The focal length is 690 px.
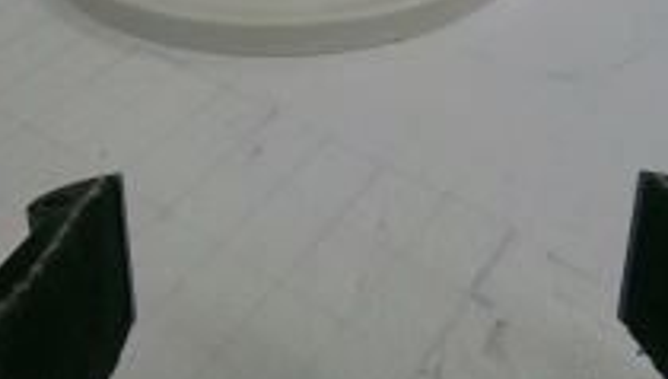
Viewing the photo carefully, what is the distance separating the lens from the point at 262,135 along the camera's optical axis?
20.1 cm

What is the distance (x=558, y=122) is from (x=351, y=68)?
6.5 cm

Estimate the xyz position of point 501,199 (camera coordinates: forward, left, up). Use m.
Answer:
(0.185, -0.044, -0.003)

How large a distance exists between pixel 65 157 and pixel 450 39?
0.419 feet

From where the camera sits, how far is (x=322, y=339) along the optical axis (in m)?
0.16

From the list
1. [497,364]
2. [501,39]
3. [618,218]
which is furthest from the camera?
[501,39]

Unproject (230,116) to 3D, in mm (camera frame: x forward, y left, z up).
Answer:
(207, 31, 22)

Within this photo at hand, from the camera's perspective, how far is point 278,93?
213 millimetres

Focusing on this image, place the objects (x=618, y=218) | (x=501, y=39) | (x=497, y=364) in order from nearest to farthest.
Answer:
(x=497, y=364)
(x=618, y=218)
(x=501, y=39)

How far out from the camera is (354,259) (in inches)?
6.76

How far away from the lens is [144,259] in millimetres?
172

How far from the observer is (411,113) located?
20.7cm

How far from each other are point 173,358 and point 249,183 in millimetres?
54

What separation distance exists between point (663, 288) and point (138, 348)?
110 millimetres

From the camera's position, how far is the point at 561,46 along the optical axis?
228 millimetres

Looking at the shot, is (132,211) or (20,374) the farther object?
(132,211)

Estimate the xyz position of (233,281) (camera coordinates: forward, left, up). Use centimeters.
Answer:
(16.7, 2.4, -2.2)

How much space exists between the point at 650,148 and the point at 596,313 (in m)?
0.06

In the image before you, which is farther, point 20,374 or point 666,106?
point 666,106

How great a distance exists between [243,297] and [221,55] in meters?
0.10

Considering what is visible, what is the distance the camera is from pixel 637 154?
0.20 metres

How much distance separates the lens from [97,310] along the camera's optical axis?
0.289 ft
